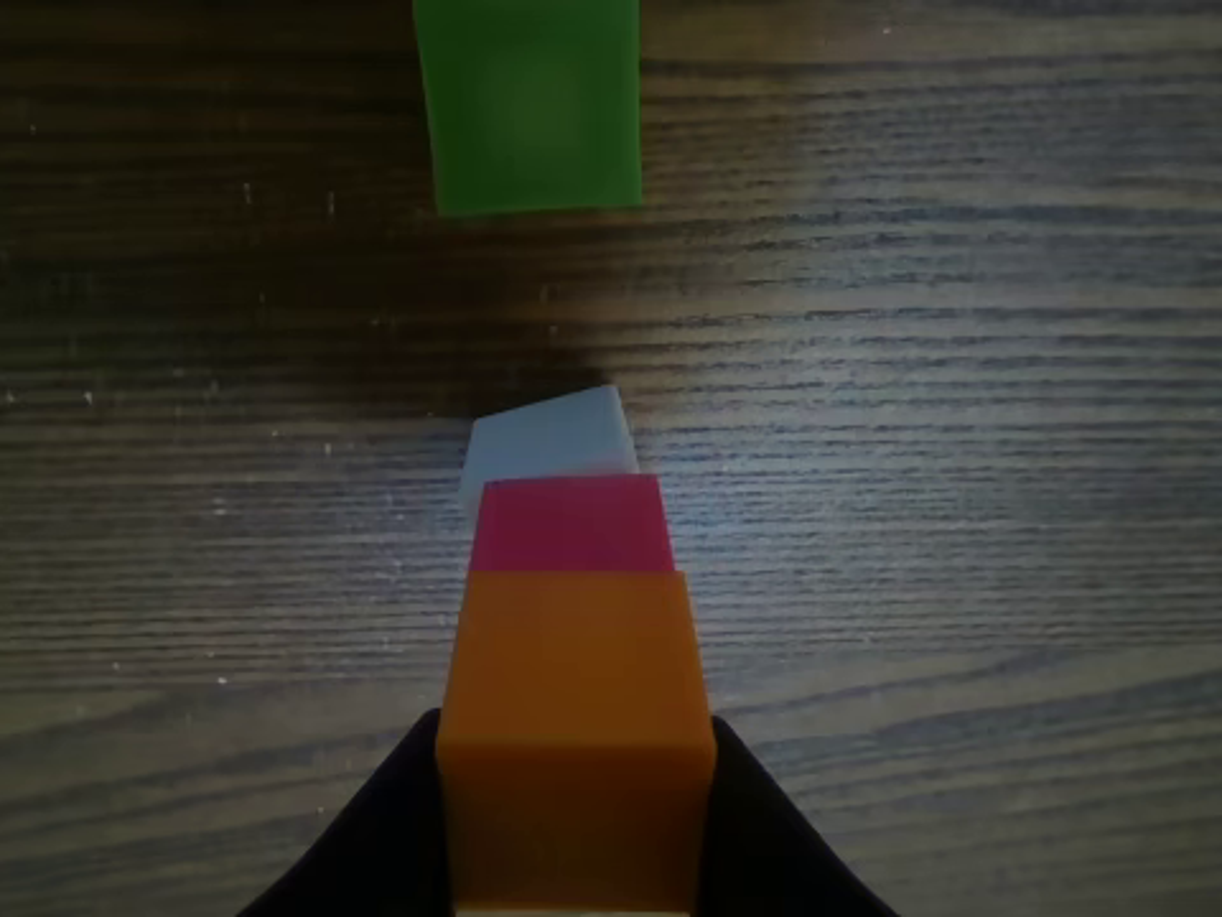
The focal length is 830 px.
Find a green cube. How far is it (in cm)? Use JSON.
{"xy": [525, 59], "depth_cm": 9.5}
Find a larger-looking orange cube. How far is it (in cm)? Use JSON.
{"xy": [576, 742], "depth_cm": 7.6}
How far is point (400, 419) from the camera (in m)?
0.144
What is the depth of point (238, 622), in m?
0.163
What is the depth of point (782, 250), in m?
0.132
